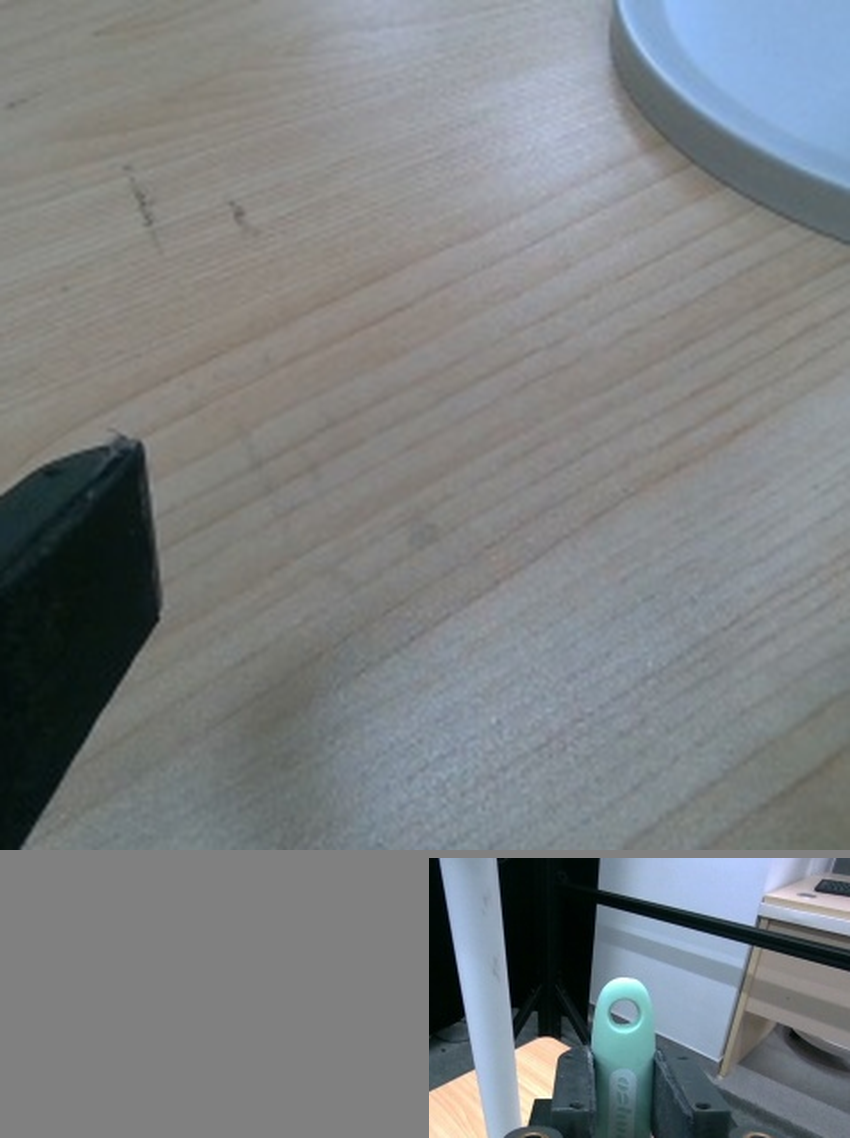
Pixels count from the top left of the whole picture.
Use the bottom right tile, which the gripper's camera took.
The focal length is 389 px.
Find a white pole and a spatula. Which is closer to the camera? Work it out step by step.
White pole: pixel (481, 983), depth ~ 15.2 cm
Spatula: pixel (622, 1099), depth ~ 10.7 cm
Compare the depths: 10.7 < 15.2
Closer: spatula
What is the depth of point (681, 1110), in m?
0.08
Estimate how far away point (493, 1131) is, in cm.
19.6
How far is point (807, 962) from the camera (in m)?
1.28
